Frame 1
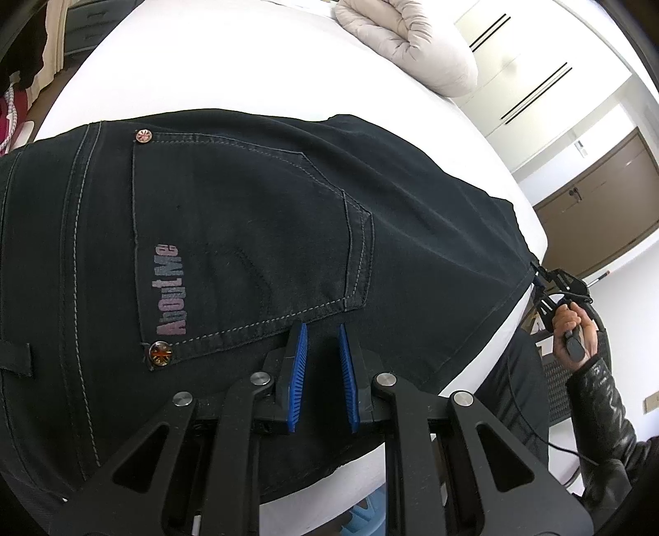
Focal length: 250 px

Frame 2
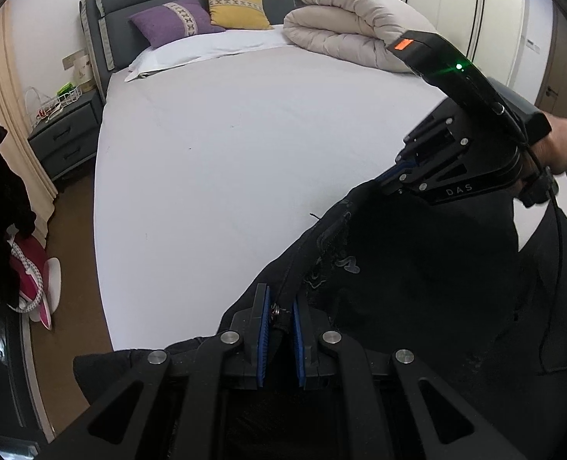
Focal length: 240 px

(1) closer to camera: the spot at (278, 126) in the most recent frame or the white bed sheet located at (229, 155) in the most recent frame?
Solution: white bed sheet located at (229, 155) in the most recent frame
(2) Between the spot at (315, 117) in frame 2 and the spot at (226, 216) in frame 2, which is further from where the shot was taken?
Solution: spot at (315, 117) in frame 2
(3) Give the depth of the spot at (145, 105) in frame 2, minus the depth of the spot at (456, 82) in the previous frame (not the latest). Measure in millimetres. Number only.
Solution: -329
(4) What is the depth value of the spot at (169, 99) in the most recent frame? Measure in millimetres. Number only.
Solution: 449
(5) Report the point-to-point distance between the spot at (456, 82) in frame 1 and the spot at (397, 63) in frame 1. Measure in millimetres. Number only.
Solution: 271
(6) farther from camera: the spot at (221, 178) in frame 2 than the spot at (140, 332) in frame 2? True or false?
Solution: True
